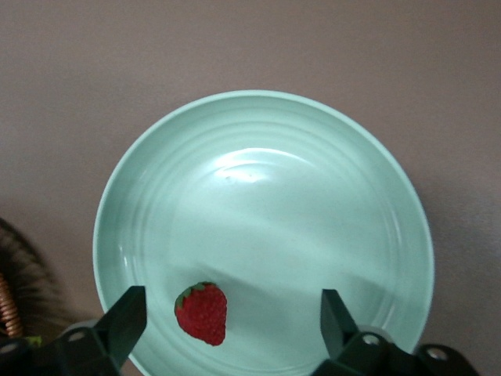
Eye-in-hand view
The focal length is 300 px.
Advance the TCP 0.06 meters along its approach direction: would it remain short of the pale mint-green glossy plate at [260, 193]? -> no
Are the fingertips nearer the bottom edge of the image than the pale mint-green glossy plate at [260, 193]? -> Yes.
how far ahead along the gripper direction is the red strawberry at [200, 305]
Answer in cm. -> Something like 1.9 centimeters.
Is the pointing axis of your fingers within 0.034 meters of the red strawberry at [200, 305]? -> yes
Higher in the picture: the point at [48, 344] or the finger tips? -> The finger tips are higher in the picture.
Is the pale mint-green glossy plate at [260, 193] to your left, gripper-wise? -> no
